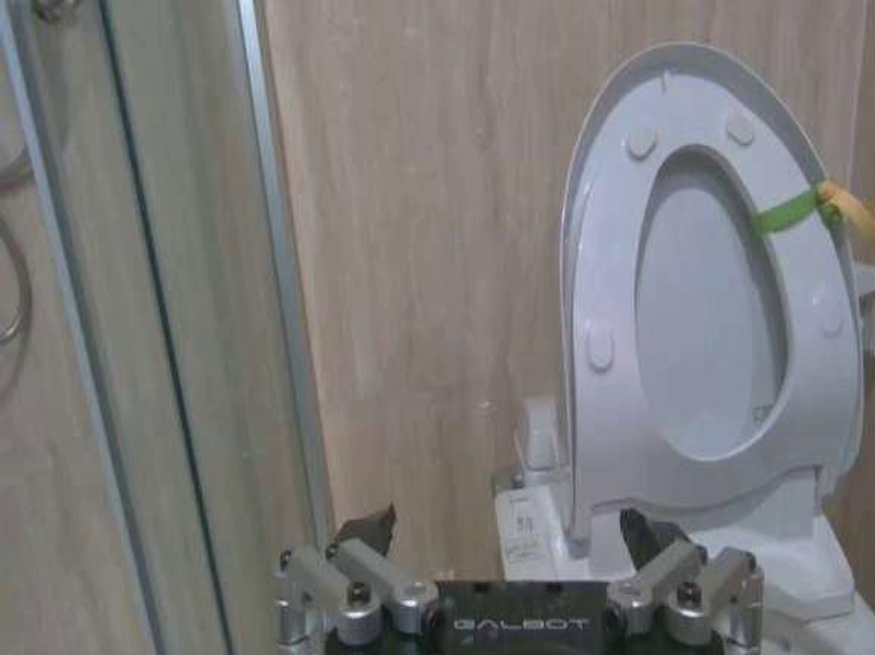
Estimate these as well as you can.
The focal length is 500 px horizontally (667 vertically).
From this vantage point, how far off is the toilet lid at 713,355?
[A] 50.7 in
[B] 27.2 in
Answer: [B]
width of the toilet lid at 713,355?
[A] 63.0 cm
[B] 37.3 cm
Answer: [B]
